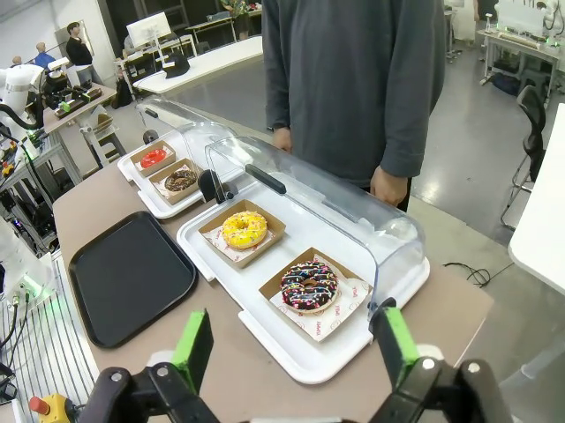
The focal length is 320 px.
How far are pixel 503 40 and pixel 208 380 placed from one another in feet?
12.467

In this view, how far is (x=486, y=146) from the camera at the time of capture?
7.302 feet

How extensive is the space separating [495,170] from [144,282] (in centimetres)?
239.7

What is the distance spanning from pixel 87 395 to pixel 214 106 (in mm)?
3484

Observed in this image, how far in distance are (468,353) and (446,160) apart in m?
1.525

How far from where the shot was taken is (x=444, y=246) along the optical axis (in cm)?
158.4

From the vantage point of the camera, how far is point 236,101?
139.44 inches

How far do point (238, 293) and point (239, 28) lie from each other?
17.133 feet

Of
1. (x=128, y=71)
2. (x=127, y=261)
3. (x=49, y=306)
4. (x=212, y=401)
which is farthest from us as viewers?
(x=128, y=71)

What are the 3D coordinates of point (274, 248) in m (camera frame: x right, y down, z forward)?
(-0.016, 0.058, 0.619)

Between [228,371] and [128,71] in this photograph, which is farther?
[128,71]

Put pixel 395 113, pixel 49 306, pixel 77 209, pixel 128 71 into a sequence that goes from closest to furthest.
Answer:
pixel 395 113 → pixel 49 306 → pixel 77 209 → pixel 128 71

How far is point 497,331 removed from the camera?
1161 millimetres

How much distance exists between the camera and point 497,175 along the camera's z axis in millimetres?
1957

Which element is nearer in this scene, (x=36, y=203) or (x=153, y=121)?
(x=153, y=121)

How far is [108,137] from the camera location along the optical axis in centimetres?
256.4

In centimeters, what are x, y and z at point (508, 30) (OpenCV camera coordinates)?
(254.5, -212.7, 248.3)

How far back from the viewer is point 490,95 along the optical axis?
9.640 ft

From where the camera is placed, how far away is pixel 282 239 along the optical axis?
63.5 cm

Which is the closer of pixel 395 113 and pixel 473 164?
pixel 395 113

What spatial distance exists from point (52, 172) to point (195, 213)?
2.148 metres

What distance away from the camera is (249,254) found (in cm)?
60.8

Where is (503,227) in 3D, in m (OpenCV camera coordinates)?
(1.340, 0.059, 1.611)
